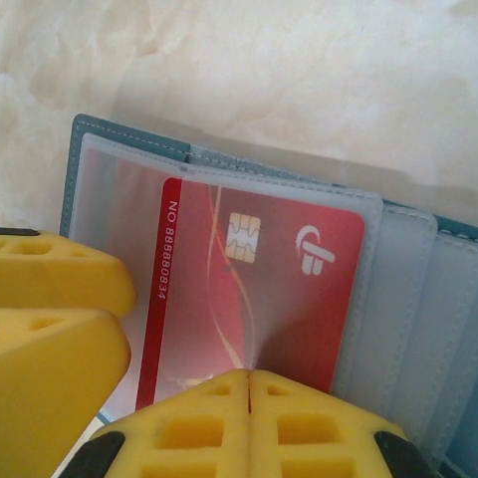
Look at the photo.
Operator: How far are the fingers' ends from the red credit card near (255,273)? Reply in plain English.
Robot: The red credit card near (255,273) is located 2.9 centimetres from the end effector's fingertips.
